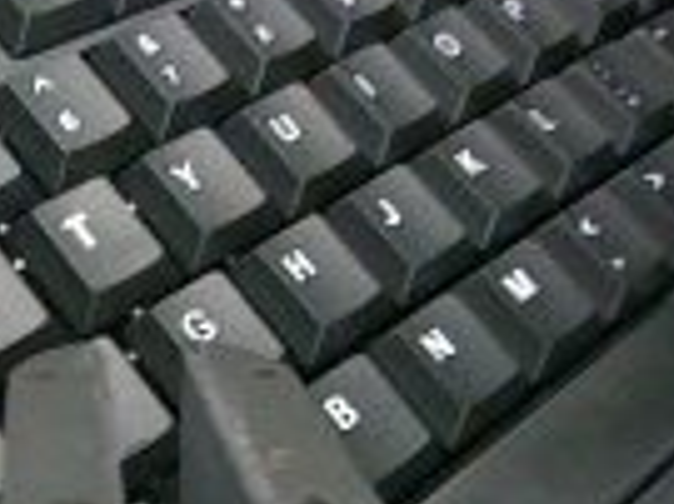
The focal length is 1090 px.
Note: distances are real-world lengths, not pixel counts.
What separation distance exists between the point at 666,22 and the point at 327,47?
6.7cm

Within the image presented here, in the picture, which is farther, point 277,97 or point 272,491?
point 277,97

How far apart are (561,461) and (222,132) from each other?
64 mm

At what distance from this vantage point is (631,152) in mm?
196

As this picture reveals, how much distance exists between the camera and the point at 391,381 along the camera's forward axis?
0.147m

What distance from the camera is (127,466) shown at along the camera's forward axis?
106mm

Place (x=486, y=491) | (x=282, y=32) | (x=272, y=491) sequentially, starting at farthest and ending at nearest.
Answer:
(x=282, y=32) > (x=486, y=491) > (x=272, y=491)

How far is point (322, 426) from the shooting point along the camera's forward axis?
8.9 centimetres

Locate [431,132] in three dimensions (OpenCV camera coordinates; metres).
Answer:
(0.013, -0.018, 0.178)

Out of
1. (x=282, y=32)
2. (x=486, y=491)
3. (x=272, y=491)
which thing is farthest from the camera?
(x=282, y=32)

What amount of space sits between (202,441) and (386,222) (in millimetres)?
72

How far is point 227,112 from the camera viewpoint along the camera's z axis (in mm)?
164

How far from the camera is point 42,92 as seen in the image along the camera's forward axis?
0.145 metres

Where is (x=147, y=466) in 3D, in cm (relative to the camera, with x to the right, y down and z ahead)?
(-1.9, 2.2, 11.0)

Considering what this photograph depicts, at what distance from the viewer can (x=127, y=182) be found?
147 mm

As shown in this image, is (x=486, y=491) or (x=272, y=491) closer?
(x=272, y=491)

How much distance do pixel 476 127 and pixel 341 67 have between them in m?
0.023

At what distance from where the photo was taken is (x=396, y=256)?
157 mm

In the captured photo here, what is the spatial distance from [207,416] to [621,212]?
10.5 cm

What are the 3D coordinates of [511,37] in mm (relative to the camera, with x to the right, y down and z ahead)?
(27, -35, 194)

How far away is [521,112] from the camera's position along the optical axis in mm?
184

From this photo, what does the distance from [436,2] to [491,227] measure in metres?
0.046

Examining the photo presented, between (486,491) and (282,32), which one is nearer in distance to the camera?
(486,491)
